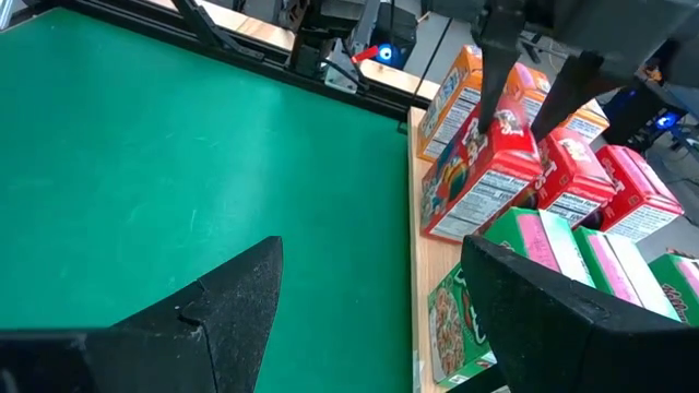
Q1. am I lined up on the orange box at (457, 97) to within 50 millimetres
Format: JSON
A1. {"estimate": false}

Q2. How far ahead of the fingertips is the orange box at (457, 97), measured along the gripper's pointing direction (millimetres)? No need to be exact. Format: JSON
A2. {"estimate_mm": 288}

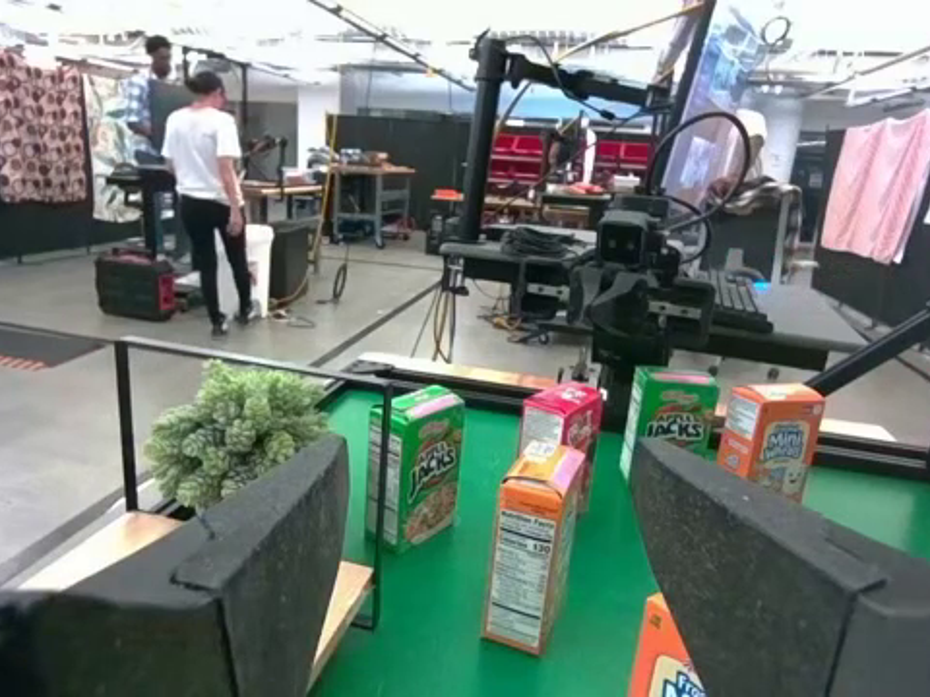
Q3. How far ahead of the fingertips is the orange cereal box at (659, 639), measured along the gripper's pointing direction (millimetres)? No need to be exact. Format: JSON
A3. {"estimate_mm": 129}

